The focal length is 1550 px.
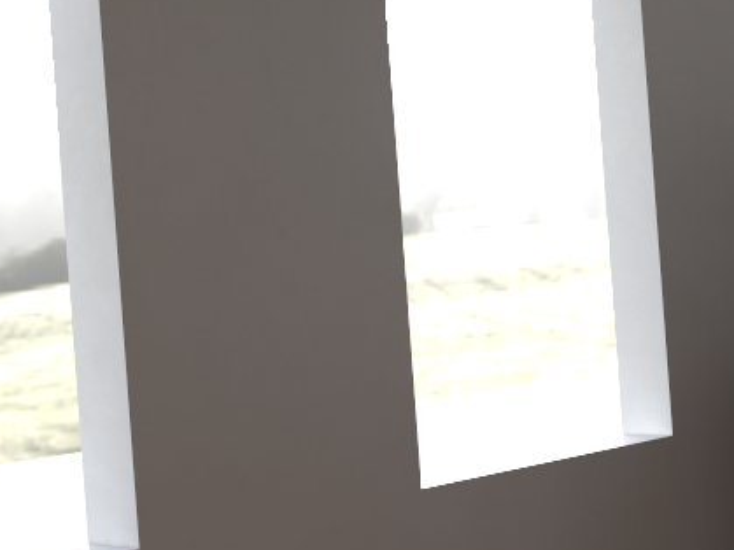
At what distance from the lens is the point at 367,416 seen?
587cm

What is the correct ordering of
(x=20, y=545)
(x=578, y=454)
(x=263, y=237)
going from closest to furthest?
(x=263, y=237), (x=578, y=454), (x=20, y=545)

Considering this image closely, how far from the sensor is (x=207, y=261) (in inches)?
214

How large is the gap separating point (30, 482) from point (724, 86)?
13830 millimetres

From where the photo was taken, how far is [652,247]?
7.17 meters

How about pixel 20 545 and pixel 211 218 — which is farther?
pixel 20 545

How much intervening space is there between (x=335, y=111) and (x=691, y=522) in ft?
9.07

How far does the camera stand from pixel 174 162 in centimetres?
536

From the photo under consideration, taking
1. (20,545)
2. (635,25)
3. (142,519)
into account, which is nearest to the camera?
(142,519)

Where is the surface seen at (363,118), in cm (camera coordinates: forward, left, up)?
(595, 1, 60)

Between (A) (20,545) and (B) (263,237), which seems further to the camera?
(A) (20,545)

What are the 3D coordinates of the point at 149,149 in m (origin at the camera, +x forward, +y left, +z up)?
(5.29, 0.71, 0.42)

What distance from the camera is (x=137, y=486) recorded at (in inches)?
204

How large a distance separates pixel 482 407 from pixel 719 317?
58.5ft

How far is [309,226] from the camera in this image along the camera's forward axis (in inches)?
226

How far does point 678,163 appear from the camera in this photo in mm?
7285

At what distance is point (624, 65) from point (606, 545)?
224 cm

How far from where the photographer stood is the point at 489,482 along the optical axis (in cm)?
630

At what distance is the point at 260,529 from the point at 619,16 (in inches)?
124

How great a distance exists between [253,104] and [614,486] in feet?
8.12

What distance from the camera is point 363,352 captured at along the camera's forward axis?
5.88 m

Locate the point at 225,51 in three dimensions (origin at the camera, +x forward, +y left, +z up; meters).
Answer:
(5.53, 0.49, 0.78)

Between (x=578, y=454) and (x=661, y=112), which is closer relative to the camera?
(x=578, y=454)
